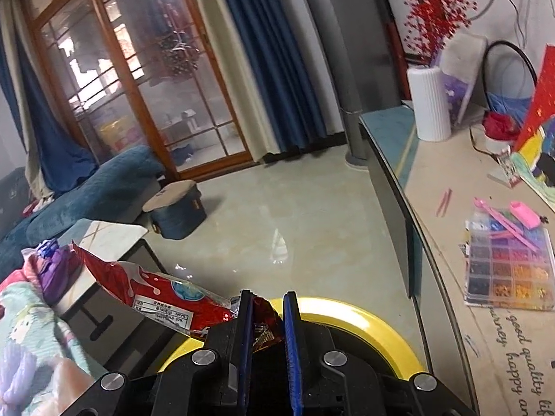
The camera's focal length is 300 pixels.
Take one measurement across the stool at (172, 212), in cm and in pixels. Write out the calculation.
Physical span ~ 31.8 cm
Edge pixels: (151, 223), (200, 199)
Apparent span = sqrt((200 - 151)**2 + (223 - 199)**2) = 55 px
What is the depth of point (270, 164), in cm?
210.5
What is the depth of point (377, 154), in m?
0.755
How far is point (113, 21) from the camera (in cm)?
174.7
